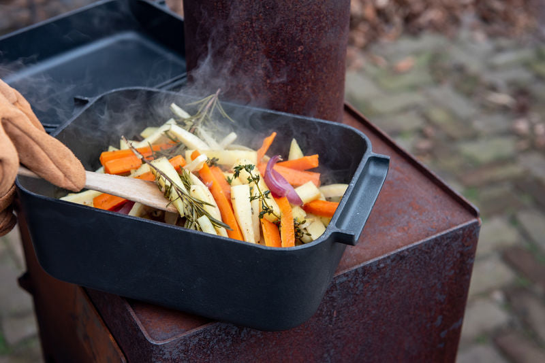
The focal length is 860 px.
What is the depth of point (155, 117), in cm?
96.9
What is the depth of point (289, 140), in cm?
92.8
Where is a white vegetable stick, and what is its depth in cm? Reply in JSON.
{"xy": [243, 211], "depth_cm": 82.0}
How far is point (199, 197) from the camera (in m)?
0.81
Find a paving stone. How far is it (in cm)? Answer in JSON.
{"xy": [492, 174], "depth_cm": 174.8}
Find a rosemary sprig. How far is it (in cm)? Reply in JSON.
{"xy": [182, 194], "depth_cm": 79.6}
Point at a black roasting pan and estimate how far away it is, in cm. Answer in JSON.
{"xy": [191, 251], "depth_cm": 74.4}
